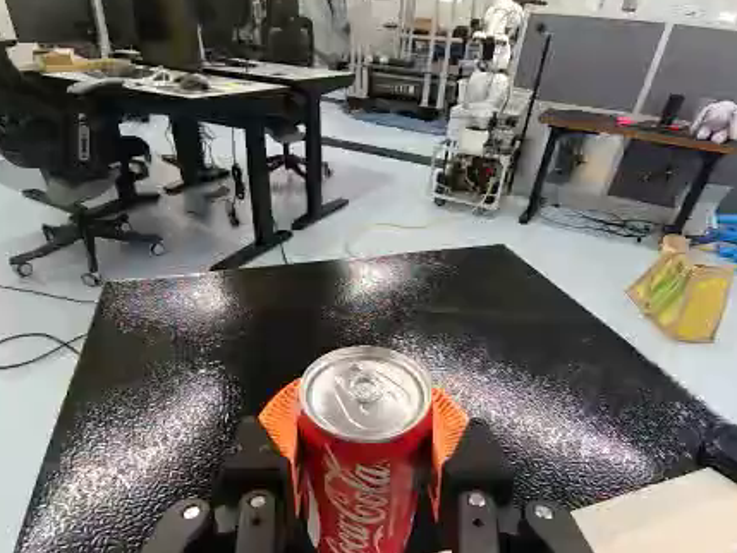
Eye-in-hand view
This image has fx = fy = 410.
closer: the spot at x=69, y=227 or the spot at x=385, y=407	spot at x=385, y=407
nearest pick (the spot at x=579, y=59, the spot at x=244, y=370)	spot at x=244, y=370
line length the spot at x=385, y=407 to the spot at x=69, y=227 (cm)	251
depth reading for the spot at x=639, y=234 (cm)	286
the spot at x=593, y=198 depth (cm)	305
Euclidean the spot at x=579, y=59–the spot at x=571, y=162 (cm)	63
